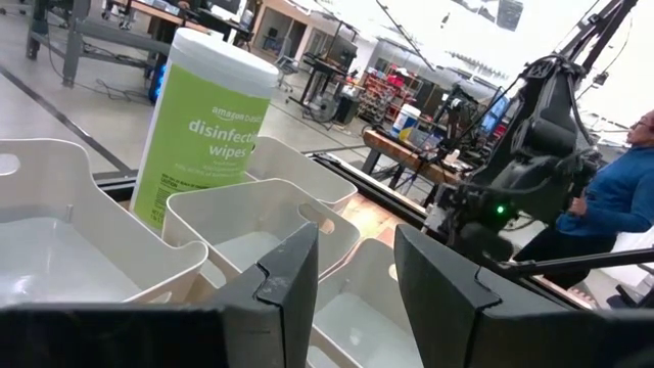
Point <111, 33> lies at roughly 2.8m from the camera.
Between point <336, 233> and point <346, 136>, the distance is 4.5m.
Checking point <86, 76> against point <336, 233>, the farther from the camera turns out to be point <86, 76>.
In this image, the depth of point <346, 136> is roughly 4.9m.
